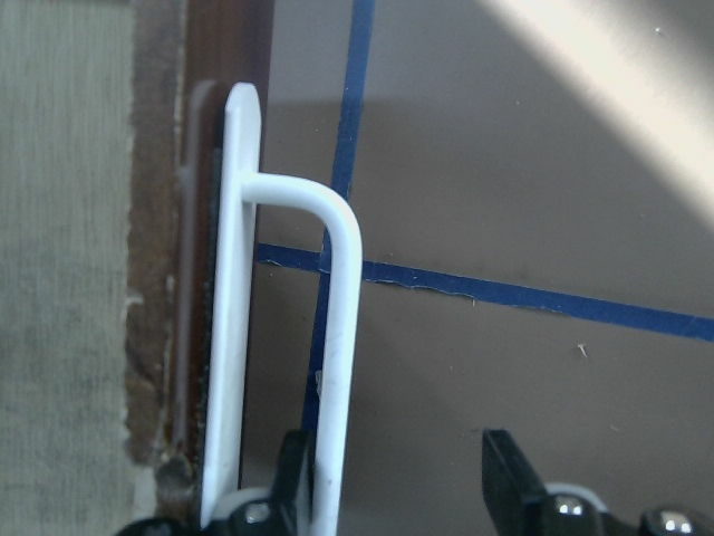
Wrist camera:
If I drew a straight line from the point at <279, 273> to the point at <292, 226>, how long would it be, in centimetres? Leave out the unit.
2.5
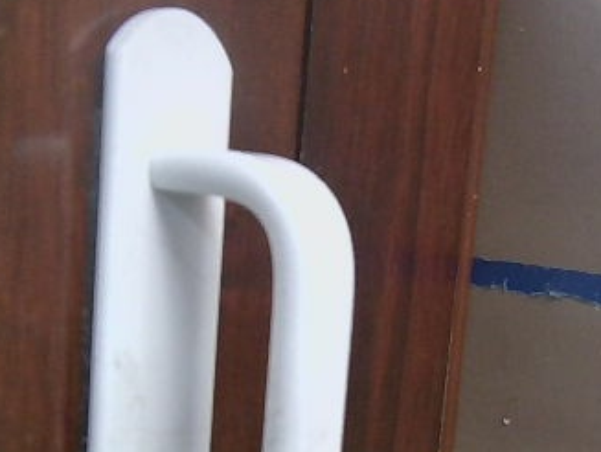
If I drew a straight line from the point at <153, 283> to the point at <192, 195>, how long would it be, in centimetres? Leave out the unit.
1.6
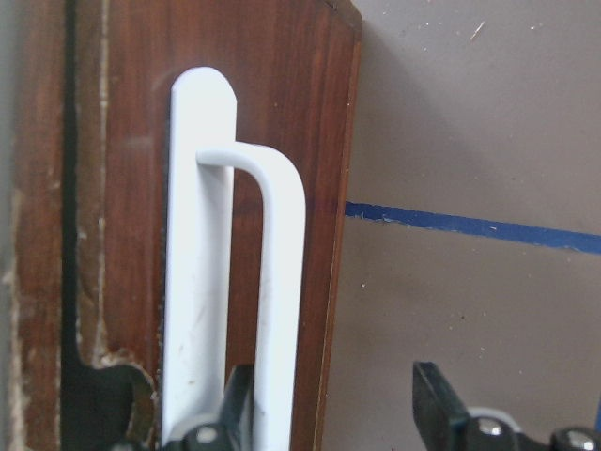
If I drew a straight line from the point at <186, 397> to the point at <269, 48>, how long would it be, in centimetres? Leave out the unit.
13.2
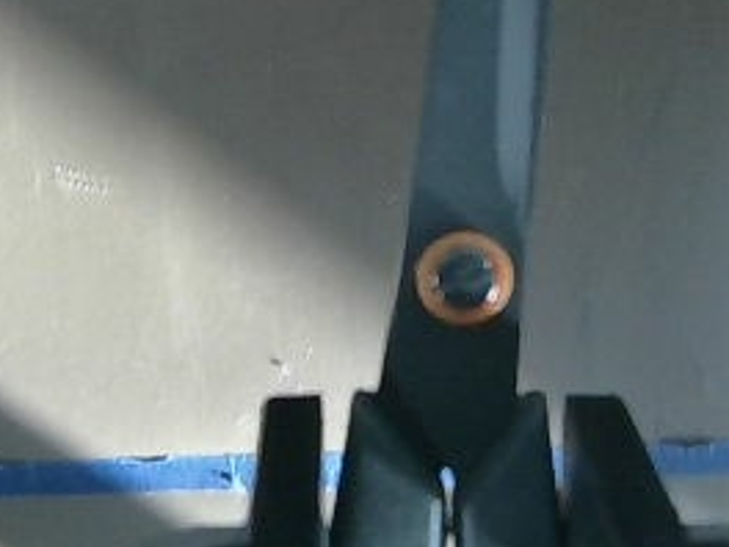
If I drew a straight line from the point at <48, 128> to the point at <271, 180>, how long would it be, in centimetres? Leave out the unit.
5.9
